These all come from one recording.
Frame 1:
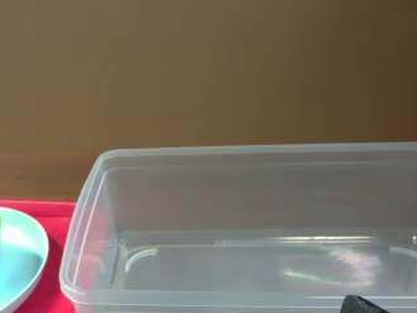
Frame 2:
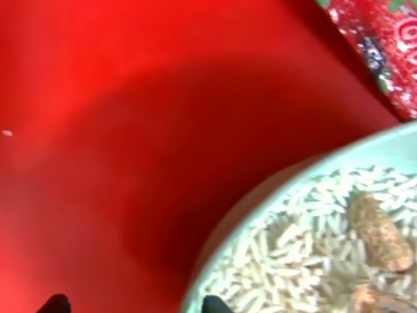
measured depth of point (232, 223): 11.9 cm
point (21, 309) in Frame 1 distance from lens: 32.5 cm
